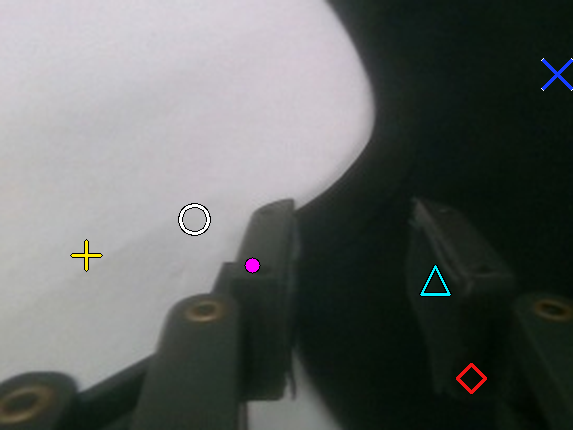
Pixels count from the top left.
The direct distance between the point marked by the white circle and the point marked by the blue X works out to 176 mm.
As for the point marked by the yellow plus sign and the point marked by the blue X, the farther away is the point marked by the blue X.
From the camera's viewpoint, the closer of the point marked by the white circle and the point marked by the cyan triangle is the point marked by the cyan triangle.
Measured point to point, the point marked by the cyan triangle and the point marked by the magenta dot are 35 mm apart.
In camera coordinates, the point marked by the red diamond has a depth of 77 mm.
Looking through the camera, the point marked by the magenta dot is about 81 mm away.
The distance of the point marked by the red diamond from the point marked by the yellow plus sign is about 104 mm.
